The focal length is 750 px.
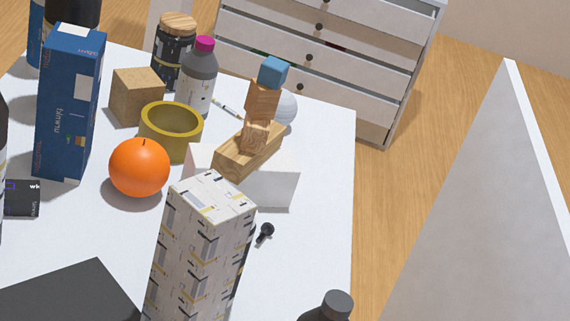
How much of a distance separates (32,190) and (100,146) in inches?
6.72

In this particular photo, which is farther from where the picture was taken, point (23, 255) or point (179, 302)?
point (23, 255)

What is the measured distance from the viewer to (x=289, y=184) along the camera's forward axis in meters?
1.06

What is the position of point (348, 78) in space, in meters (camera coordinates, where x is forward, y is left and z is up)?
(2.789, -0.235, 0.306)

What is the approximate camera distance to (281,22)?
2.75m

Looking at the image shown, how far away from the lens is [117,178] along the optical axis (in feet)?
3.22

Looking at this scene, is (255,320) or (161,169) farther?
(161,169)

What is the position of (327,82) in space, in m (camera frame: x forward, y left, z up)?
(2.814, -0.161, 0.292)

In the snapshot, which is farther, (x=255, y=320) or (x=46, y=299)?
(x=255, y=320)

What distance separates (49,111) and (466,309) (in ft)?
2.21

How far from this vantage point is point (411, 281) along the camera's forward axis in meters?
1.49

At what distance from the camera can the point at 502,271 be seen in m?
1.05

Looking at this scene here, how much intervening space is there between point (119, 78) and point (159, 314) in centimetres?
43.5

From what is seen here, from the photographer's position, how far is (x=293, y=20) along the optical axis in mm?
2729

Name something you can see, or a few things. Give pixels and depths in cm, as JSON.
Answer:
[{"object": "block", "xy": [242, 160], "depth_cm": 97.8}, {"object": "jar", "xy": [172, 46], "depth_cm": 120.4}, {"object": "bottle", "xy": [198, 76], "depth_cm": 115.1}]

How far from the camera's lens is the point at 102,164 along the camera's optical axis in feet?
3.47

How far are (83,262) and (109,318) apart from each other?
0.278 ft

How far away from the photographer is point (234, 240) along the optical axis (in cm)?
75.4
